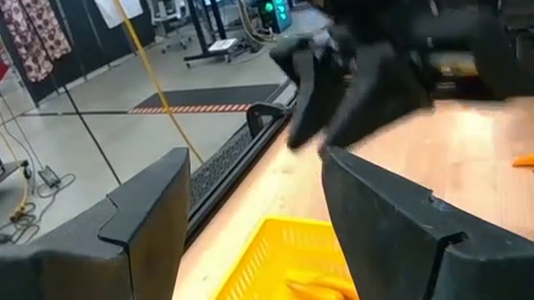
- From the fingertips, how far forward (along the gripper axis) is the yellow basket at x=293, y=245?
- Still 8.0 inches.
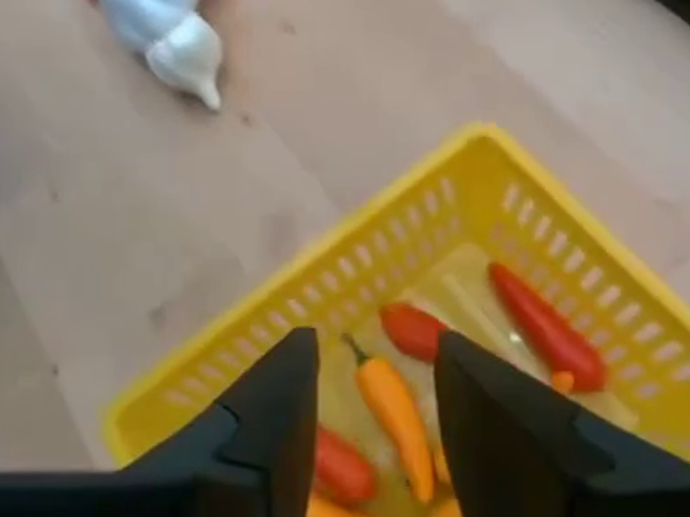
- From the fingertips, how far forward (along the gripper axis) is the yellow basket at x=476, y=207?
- Still 3.8 inches.
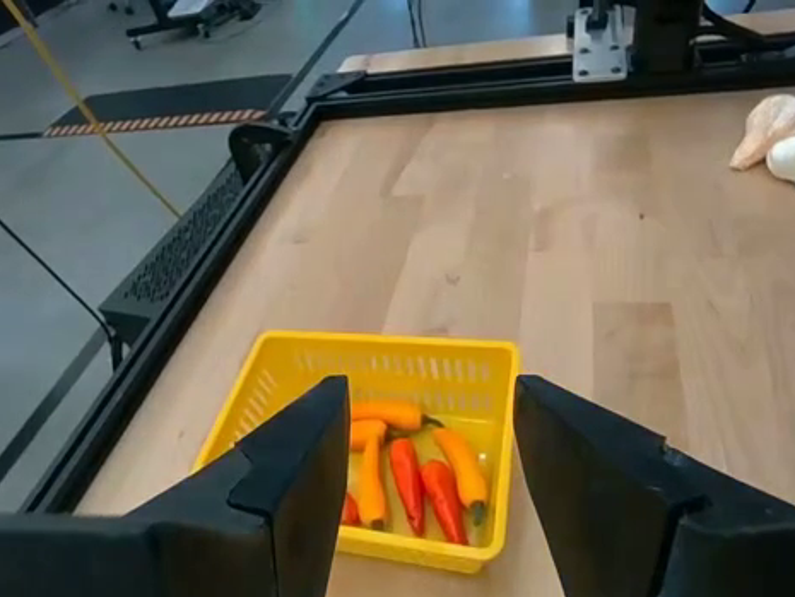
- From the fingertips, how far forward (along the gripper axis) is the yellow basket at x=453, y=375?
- Still 7.1 inches.
